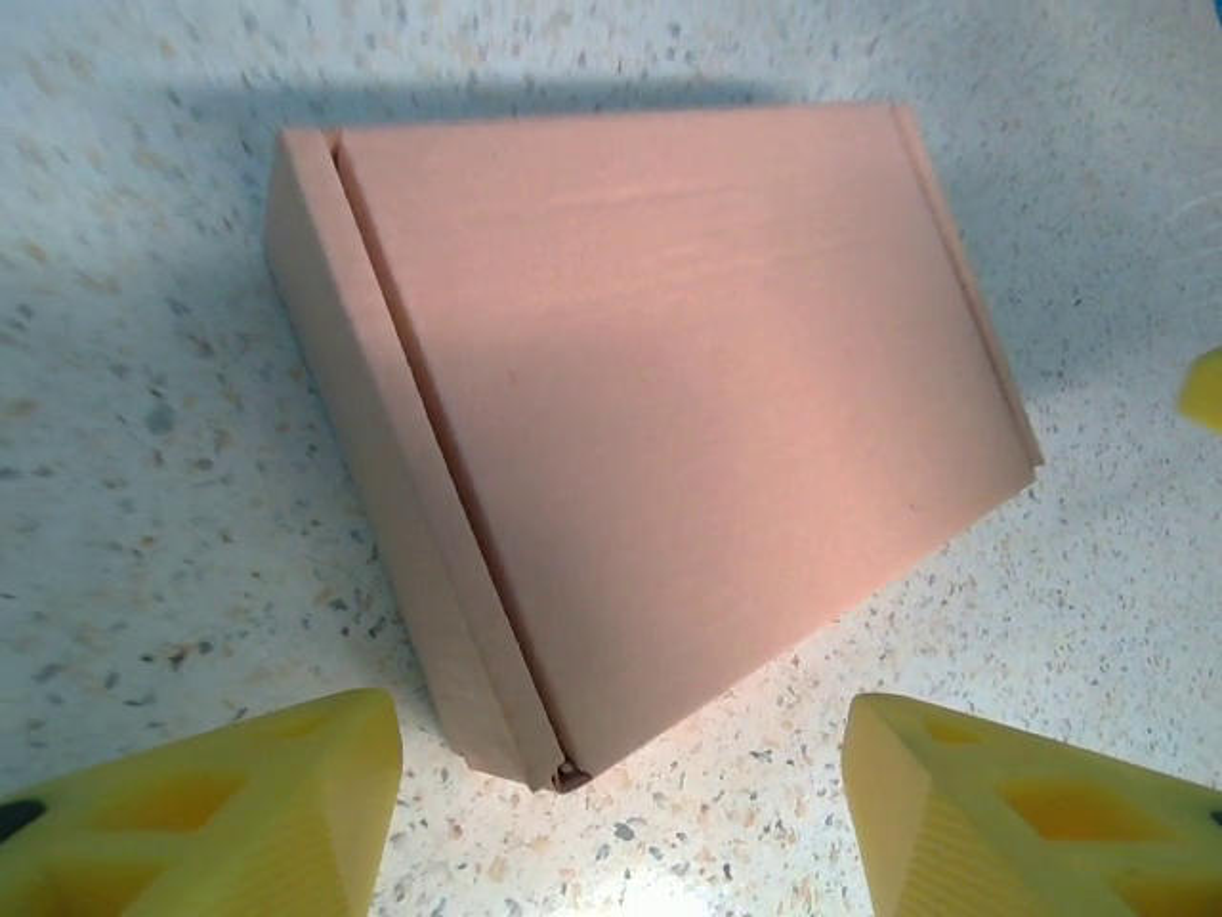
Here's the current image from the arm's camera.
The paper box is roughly 101mm across.
